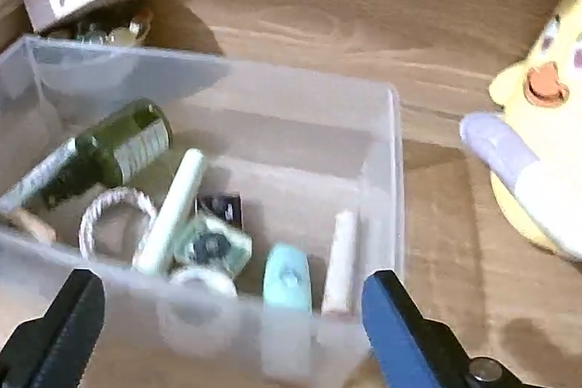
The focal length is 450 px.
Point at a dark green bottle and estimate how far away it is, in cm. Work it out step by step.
Position in the image: (114, 148)
Edge pixels: (70, 138), (98, 186)
Size in pixels = √((98 - 70)² + (186 - 138)²) = 56 px
True size ≈ 3.5 cm
Distance = focal length × true size / size in pixels = 450 × 3.5 / 56 = 28.1 cm
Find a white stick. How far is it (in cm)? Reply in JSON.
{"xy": [342, 259], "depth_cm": 23.4}
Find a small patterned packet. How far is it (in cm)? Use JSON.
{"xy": [213, 248], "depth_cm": 23.1}
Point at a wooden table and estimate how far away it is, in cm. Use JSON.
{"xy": [440, 228], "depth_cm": 26.7}
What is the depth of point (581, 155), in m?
0.181
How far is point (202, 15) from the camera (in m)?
0.369
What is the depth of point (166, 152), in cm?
31.9
